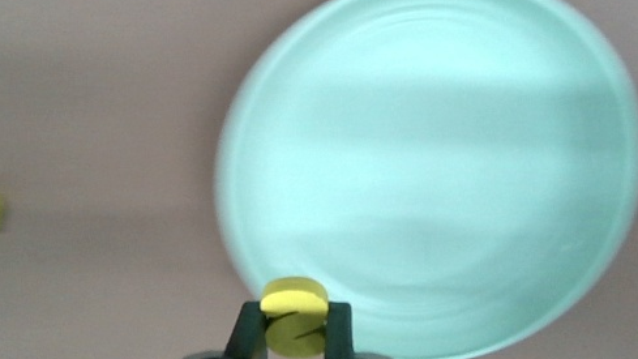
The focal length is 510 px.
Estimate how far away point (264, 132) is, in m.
0.24
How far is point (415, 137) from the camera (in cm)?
25.4
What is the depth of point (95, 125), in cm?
24.9
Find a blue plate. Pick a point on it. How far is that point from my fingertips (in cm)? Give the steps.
Where the fingertips would meet: at (298, 333), depth ≈ 16.4 cm
Blue plate: at (431, 150), depth ≈ 25.6 cm
Forward = object depth − fingertip depth = 25.6 − 16.4 = 9.2 cm
Right of the fingertips ≈ 6.1 cm
Down from the fingertips ≈ -5.9 cm
Straight-line distance = √(forward² + right² + down²) = √(9.2² + 6.1² + (-5.9)²) = 12.5 cm
